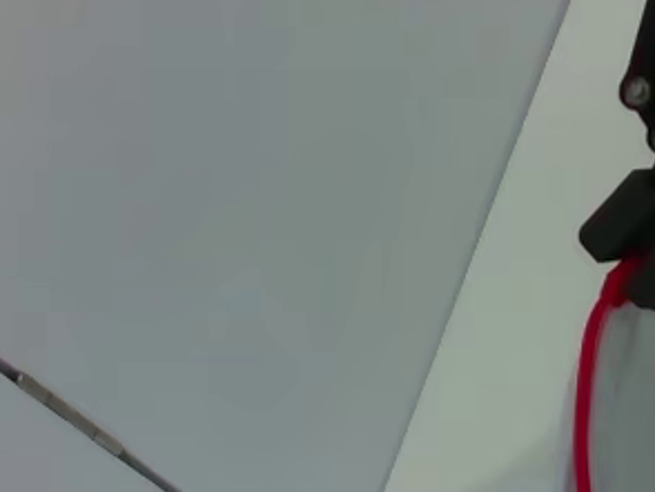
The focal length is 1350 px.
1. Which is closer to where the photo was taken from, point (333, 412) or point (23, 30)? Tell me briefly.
Point (23, 30) is closer.
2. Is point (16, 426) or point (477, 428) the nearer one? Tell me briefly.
Pretty sure it's point (16, 426).
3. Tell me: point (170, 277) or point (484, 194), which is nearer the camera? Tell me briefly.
The nearer one is point (170, 277).
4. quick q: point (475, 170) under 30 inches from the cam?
yes
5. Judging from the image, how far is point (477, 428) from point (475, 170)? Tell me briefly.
Approximately 4.7 inches.
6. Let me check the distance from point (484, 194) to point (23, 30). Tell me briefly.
Straight line: 9.0 inches.
